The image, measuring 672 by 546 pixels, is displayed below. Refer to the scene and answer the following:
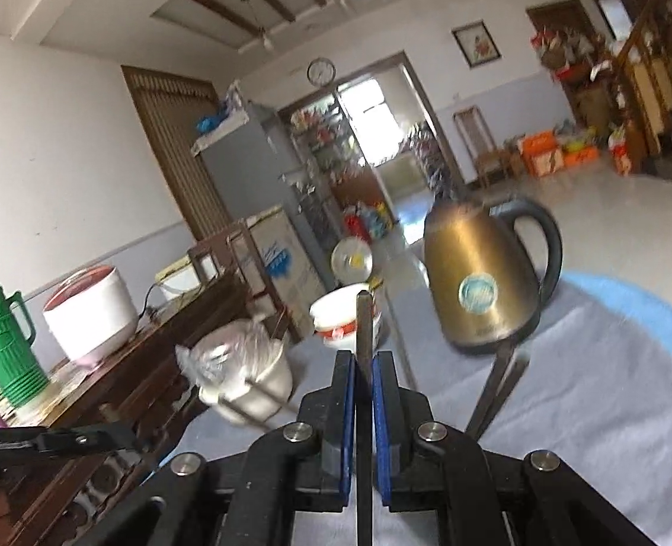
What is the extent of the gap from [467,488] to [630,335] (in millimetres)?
419

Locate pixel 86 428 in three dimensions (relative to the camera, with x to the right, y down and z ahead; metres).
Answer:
(-0.157, 0.097, 0.172)

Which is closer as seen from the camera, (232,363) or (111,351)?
(232,363)

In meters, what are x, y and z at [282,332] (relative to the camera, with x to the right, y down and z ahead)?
(-0.241, 0.268, 1.625)

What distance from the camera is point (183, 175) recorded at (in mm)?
2730

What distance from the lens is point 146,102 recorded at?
2.52 m

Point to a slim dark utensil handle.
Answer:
(364, 321)

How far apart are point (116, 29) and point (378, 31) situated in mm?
3232

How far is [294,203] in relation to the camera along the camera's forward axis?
9.832 feet

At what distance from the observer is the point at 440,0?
11.731 ft

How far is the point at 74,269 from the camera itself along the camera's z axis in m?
1.52

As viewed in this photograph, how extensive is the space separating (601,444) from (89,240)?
7.140 ft

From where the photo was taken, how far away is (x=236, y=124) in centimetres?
284.4

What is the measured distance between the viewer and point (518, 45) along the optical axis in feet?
11.83

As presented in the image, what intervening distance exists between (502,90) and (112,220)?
446.3 cm

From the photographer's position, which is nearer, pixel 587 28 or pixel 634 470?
pixel 634 470

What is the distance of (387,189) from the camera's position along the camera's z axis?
4.83 m

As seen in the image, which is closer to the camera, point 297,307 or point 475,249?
point 475,249
